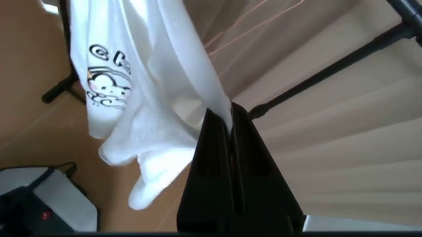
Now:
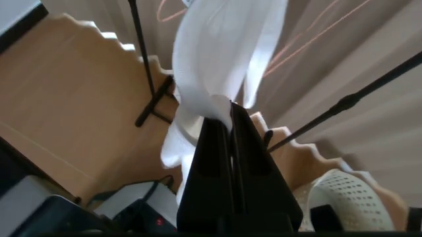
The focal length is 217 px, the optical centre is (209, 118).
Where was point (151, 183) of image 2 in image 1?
[45, 169]
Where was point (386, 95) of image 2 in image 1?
[293, 113]
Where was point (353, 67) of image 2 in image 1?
[271, 83]
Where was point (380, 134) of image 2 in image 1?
[284, 148]
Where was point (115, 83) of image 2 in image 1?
[23, 45]
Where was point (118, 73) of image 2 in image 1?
[31, 34]
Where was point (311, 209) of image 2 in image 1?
hidden
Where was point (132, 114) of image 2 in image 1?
[40, 87]
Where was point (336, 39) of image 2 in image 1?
[262, 54]
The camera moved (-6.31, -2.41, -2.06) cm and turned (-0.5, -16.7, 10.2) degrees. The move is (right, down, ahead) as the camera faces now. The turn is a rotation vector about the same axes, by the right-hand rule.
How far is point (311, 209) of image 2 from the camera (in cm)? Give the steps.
Match in image 1: hidden, so can't triangulate
Depth ≈ 128.1 cm
